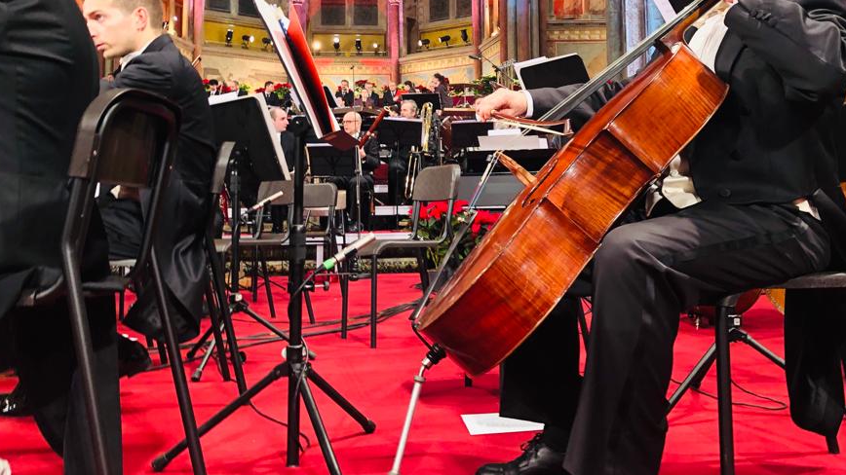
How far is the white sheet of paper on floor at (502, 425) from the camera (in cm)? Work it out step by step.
Edges: (465, 427), (542, 423)
Real span ≈ 25.2 cm
Span in pixels = √((542 − 465)² + (427 − 423)²) = 77 px
Focal length ≈ 840 px
Distance = focal length × real span ÷ span in pixels = 840 × 25.2 ÷ 77 = 274.9 cm
